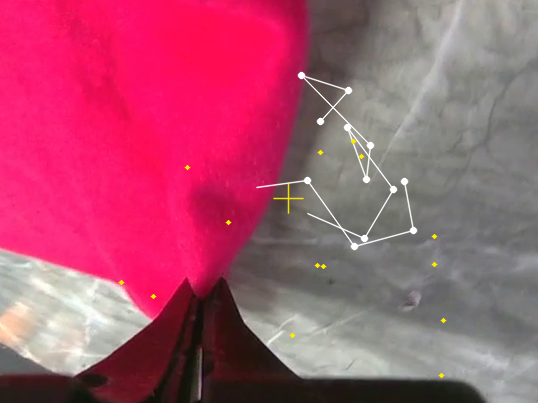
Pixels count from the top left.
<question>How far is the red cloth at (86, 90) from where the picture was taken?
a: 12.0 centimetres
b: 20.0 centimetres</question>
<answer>a: 12.0 centimetres</answer>
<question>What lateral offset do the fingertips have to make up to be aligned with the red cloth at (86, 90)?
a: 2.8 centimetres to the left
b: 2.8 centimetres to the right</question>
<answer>a: 2.8 centimetres to the left</answer>
